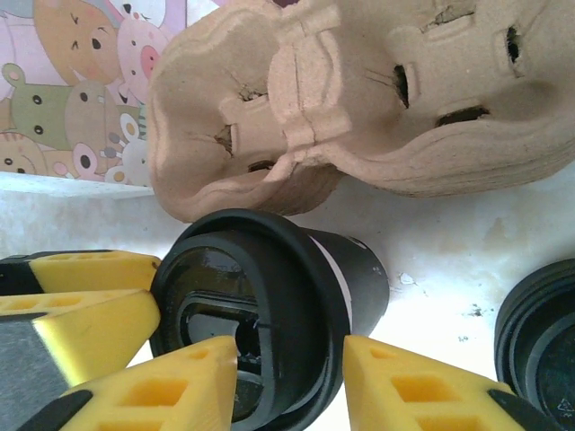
> If you use the black lid near (535,318) as a reference, is the brown pulp cup carrier near (416,98) on the left or the right in the photo?
(A) right
(B) left
B
> Down or up in the picture: which way must the black lid near (535,318) go to end up at the brown pulp cup carrier near (416,98)?
(A) up
(B) down
A
